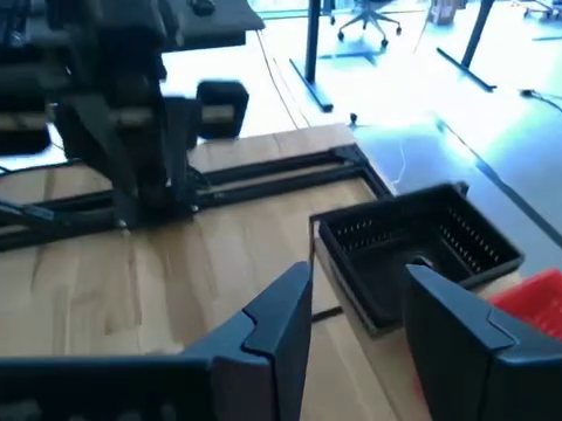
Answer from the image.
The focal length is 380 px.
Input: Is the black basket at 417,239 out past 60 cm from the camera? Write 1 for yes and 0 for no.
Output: 0
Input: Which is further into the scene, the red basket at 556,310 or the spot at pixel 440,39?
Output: The spot at pixel 440,39 lies farther out.
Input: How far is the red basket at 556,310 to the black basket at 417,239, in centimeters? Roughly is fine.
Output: Somewhere around 15 cm.
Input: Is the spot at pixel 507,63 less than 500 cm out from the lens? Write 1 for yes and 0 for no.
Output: 1
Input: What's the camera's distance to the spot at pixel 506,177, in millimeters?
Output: I'd estimate 2049 mm.
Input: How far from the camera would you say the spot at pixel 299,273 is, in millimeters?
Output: The spot at pixel 299,273 sits about 95 mm away.
